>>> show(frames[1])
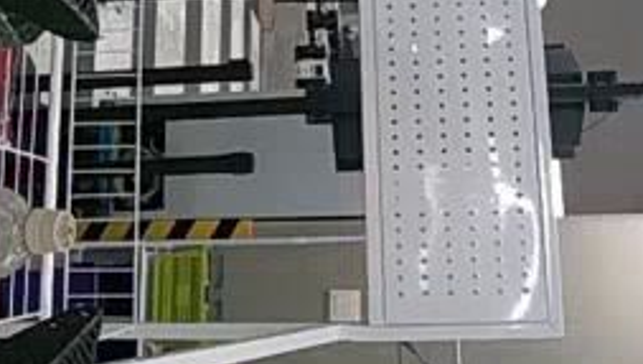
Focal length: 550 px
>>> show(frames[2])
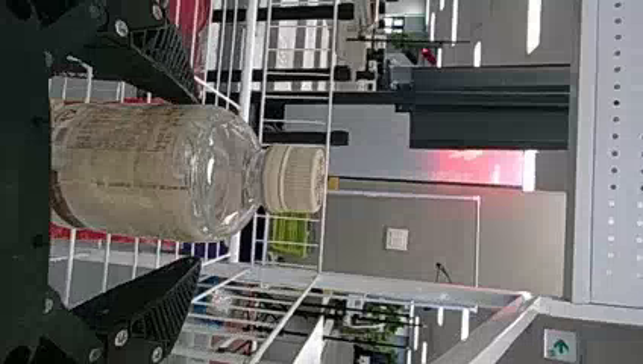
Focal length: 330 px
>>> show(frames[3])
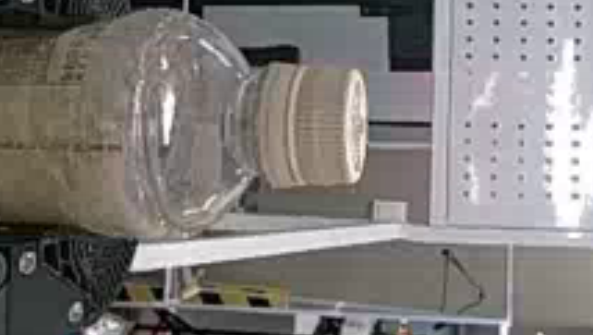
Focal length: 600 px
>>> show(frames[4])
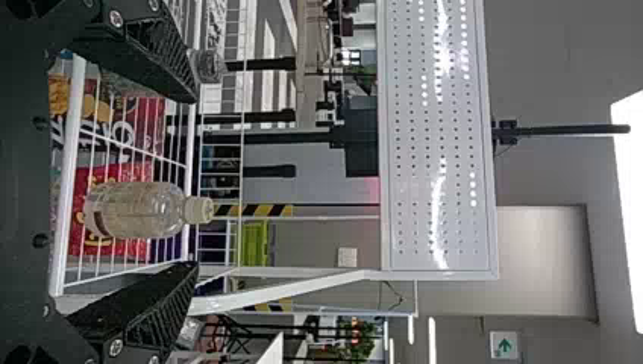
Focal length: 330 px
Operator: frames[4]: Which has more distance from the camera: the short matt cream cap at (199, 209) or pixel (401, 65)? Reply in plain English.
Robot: Pixel (401, 65).
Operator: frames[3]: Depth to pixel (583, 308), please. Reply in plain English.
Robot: Looks like 205 cm.
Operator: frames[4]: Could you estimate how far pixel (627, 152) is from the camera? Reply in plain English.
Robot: 169 cm.
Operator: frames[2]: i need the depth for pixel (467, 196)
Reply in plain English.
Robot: Looks like 189 cm.
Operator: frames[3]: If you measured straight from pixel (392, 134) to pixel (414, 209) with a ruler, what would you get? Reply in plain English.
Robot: Roughly 29 cm.
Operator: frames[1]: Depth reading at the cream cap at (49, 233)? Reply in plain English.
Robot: About 37 cm from the camera.
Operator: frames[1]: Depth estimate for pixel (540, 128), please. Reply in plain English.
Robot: 57 cm.
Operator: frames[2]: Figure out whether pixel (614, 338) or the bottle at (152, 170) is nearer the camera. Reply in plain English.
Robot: That's the bottle at (152, 170).
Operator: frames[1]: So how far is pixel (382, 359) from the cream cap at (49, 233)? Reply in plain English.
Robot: It's about 190 cm.
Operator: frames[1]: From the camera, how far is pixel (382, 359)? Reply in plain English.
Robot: I'd estimate 211 cm.
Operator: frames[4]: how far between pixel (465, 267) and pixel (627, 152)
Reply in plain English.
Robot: About 178 cm apart.
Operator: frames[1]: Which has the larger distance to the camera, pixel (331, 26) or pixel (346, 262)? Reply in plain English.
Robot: Pixel (331, 26) is the more distant one.
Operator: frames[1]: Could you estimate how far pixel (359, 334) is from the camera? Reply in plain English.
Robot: I'd estimate 55 cm.
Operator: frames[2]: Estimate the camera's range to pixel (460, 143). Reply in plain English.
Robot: About 129 cm.
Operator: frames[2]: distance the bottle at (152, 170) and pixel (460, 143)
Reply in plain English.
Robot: 131 cm or so.
